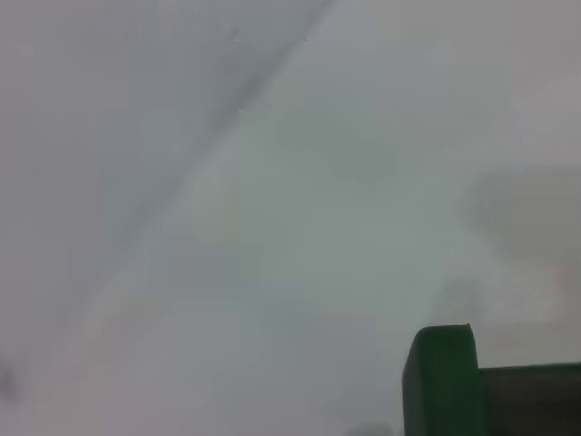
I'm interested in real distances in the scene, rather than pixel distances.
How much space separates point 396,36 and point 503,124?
112 millimetres

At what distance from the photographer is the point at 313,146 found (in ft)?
1.48

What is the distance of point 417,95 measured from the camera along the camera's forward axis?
447 mm

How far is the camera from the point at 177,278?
438 mm

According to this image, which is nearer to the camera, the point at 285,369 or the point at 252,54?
the point at 285,369

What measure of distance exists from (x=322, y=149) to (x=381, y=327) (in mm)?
137

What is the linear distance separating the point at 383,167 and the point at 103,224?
20.1 cm

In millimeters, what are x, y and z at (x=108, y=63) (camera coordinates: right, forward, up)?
(-113, 408, 96)

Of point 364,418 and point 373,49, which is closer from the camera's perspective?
point 364,418

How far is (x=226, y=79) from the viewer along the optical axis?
48.1cm

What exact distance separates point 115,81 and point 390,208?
192 millimetres

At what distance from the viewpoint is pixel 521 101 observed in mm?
422

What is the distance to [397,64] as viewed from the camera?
1.528 ft

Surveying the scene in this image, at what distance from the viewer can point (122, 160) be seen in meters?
0.45

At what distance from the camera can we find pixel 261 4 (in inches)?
18.64

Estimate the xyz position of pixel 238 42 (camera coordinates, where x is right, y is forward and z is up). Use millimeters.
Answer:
(-38, 474, 127)

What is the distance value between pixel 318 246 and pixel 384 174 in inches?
2.55

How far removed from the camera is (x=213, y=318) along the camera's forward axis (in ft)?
1.36

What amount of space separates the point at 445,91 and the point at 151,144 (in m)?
0.21

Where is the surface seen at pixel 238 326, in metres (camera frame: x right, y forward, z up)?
(-0.033, 0.407, -0.068)
